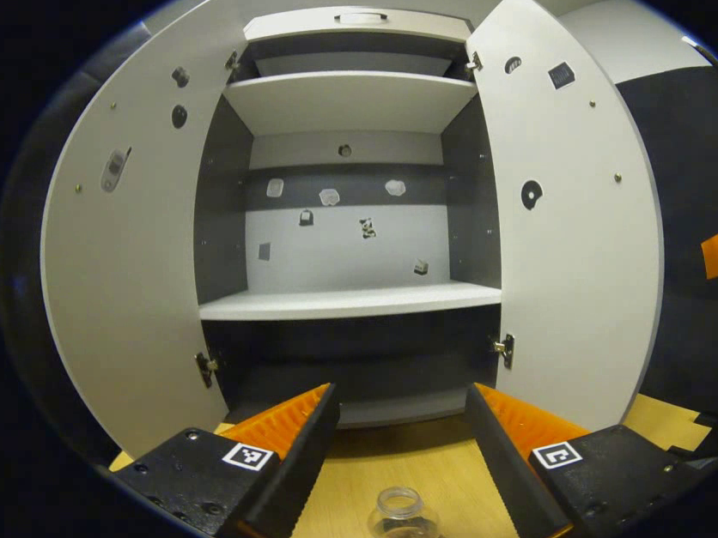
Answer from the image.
| the surface at 322,381 distance from lens | 48.8 centimeters. |
| the surface at 426,194 z distance from camera | 63.4 centimeters. |
| closer to viewer the surface at 357,305 vs the surface at 230,223 | The surface at 357,305. |
| farther from lens, the surface at 428,116 or the surface at 579,258 | The surface at 428,116. |
| the surface at 539,377 distance from the surface at 357,305 | 26.8 centimeters. |
